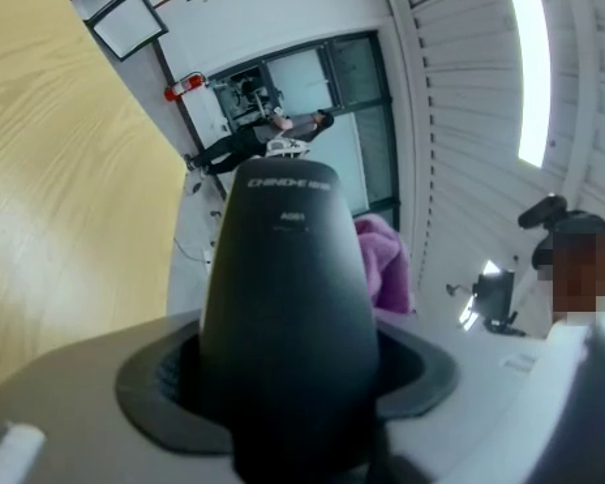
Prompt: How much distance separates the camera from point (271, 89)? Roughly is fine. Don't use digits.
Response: One hundred eighty-eight centimetres.

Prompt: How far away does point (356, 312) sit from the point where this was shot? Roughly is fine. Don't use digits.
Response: Nine centimetres.

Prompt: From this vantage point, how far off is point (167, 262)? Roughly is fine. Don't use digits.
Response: Thirty-one centimetres.

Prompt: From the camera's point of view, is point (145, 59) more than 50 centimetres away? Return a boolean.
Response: True

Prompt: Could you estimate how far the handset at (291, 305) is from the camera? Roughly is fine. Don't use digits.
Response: Nine centimetres.

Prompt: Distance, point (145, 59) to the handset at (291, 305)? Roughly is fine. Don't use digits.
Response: Two hundred forty-six centimetres.

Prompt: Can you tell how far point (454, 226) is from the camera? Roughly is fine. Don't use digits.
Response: Two hundred thirty-five centimetres.

